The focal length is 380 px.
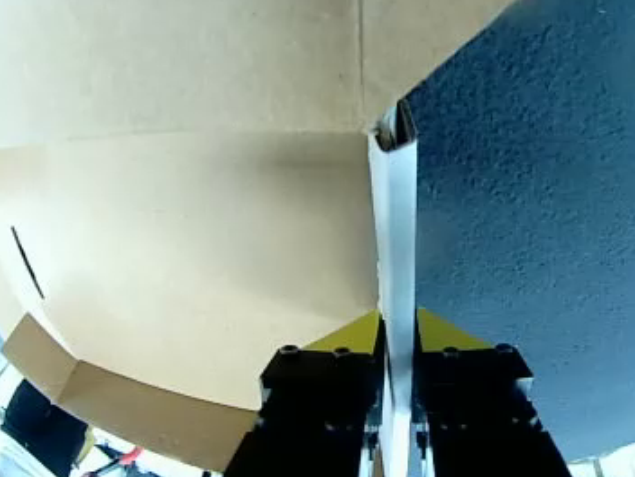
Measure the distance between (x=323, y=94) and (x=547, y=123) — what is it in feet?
0.20

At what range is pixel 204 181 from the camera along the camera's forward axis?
0.366 feet

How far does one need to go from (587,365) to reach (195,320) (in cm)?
17.3

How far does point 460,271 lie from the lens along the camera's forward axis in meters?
0.12

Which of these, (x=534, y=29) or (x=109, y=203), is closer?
(x=534, y=29)

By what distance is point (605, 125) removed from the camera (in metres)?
0.08

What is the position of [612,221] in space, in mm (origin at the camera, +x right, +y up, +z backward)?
(93, 2, -95)

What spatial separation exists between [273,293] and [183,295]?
0.129ft

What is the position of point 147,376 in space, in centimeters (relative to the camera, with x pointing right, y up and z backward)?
(-9.6, -7.7, -18.5)

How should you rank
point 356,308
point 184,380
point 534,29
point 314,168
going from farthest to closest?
point 184,380 → point 356,308 → point 314,168 → point 534,29

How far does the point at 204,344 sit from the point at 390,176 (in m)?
0.12

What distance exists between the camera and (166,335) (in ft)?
0.53

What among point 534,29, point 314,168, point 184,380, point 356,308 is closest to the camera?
point 534,29

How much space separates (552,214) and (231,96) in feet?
0.32

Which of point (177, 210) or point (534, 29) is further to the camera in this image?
point (177, 210)

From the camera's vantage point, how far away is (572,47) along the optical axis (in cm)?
7.0

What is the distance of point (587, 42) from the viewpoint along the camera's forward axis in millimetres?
68

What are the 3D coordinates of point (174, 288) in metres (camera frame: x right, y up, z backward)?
(-0.056, -0.020, -0.140)

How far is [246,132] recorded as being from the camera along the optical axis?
0.10 m

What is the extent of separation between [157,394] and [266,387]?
141mm

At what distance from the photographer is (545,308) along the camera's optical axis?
12.0 cm

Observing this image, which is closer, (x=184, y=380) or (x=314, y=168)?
(x=314, y=168)

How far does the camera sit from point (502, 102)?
0.08m
